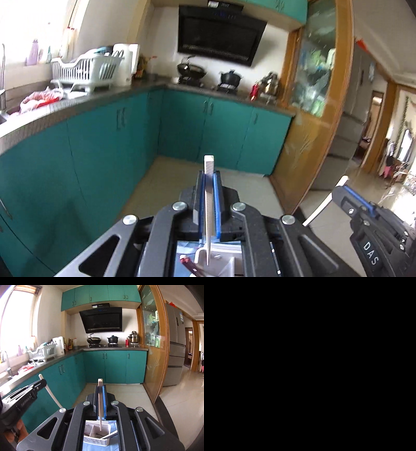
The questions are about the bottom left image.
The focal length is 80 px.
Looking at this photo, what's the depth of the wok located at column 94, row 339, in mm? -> About 1542 mm
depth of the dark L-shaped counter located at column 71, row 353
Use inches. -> About 43.5 in
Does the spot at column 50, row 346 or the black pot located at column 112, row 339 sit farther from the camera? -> The black pot located at column 112, row 339
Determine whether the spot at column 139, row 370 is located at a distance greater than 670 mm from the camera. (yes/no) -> Yes
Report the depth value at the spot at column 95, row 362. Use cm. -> About 156.6 cm
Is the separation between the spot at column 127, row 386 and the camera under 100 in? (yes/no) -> Yes
